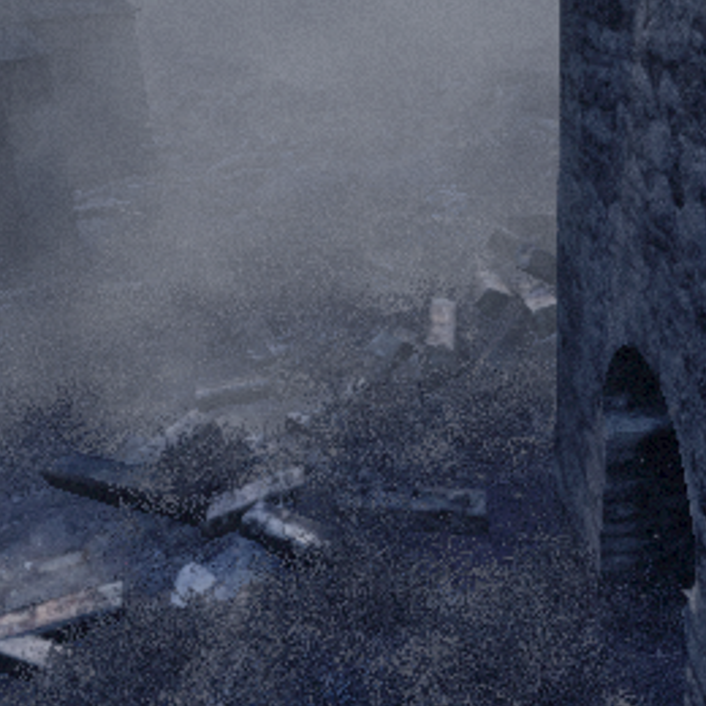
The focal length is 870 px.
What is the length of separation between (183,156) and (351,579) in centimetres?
992

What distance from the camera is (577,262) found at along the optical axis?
4.22 m

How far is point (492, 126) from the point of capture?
1334 cm

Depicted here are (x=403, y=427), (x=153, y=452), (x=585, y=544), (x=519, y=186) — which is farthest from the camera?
(x=519, y=186)

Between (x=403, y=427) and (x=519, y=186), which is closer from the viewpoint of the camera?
(x=403, y=427)

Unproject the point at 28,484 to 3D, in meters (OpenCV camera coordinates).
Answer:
(-2.01, 0.77, 6.19)

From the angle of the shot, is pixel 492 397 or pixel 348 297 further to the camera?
pixel 348 297

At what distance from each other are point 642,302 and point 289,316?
15.7 feet

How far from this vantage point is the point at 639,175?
9.86ft

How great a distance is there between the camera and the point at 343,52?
20.3m

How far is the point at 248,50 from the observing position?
20363mm

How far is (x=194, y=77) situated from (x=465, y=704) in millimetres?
15183

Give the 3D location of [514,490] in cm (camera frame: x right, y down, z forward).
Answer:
(108, 86, 576)

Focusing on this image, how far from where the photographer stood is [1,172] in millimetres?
8296

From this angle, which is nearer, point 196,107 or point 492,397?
point 492,397

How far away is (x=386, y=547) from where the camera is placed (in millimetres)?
5147

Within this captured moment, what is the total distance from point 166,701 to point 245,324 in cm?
353

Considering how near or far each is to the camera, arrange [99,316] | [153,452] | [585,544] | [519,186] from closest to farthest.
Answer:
[585,544], [153,452], [99,316], [519,186]

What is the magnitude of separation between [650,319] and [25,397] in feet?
16.2

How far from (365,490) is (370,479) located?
4.7 inches

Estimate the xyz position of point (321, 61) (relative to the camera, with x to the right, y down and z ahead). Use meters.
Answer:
(-0.64, -6.51, 18.77)

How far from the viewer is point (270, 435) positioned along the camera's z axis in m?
6.40

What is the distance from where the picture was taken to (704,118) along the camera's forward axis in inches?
90.8
